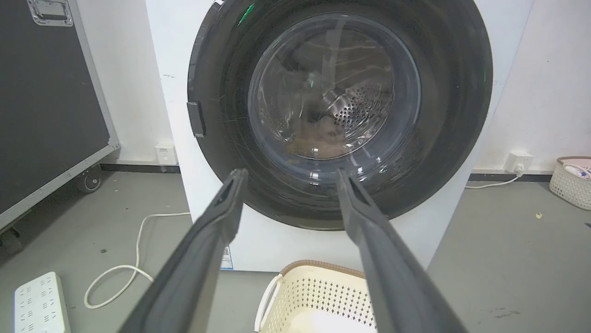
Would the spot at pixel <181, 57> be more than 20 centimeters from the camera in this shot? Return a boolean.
True
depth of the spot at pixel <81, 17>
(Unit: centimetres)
82.5 centimeters
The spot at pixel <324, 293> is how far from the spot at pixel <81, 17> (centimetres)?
129.9 centimeters
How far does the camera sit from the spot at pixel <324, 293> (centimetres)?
53.7 centimeters
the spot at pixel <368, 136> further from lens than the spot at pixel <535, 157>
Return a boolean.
False
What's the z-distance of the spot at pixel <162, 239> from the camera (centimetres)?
76.3 centimeters
